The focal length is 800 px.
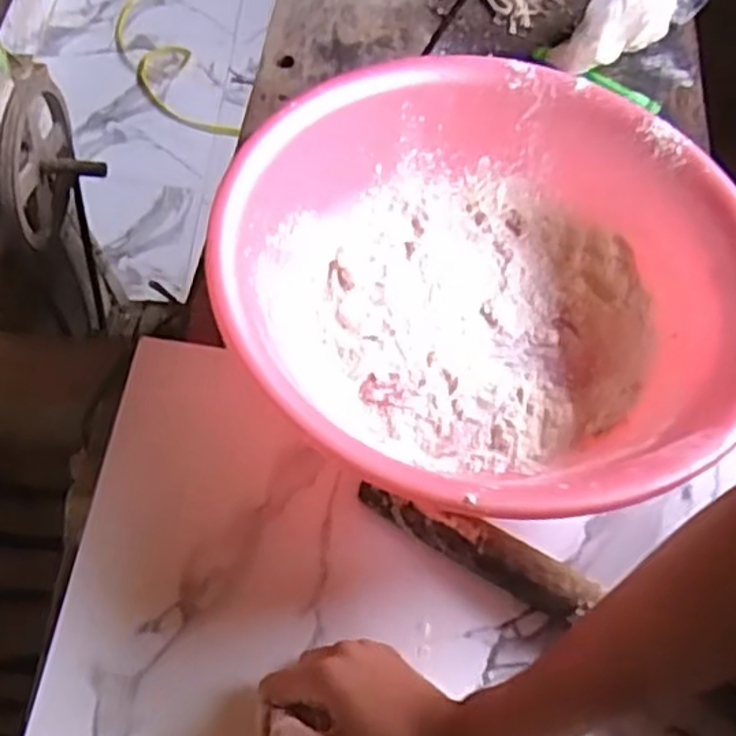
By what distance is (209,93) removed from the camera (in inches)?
73.45

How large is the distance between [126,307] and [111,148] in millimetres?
555

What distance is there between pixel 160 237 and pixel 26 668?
985mm

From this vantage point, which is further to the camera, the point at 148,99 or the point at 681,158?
the point at 148,99

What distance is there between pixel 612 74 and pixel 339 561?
1.924 feet

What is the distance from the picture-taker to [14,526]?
962 mm

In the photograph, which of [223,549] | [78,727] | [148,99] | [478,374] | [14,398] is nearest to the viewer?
[78,727]

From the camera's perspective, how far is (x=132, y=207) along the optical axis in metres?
1.671

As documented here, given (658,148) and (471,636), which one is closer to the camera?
(471,636)

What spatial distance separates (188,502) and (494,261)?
1.137 feet

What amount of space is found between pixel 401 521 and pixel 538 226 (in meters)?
0.315

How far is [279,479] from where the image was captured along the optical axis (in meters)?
0.620

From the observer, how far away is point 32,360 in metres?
0.886

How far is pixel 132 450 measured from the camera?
2.033 ft

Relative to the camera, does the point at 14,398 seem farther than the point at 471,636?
Yes

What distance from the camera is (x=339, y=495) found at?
2.012 ft

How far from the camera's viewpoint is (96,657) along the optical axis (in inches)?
21.98

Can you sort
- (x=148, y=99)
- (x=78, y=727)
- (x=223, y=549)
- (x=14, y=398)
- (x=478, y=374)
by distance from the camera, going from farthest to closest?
(x=148, y=99)
(x=14, y=398)
(x=478, y=374)
(x=223, y=549)
(x=78, y=727)

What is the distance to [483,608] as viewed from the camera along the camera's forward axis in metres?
0.601

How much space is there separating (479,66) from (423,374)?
0.930ft

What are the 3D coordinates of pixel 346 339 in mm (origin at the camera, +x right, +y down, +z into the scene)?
(-20, -25, 679)

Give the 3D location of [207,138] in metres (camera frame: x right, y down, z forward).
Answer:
(-0.379, -0.541, 1.819)

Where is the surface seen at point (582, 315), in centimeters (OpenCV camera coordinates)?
(18.3, -4.8, 71.2)
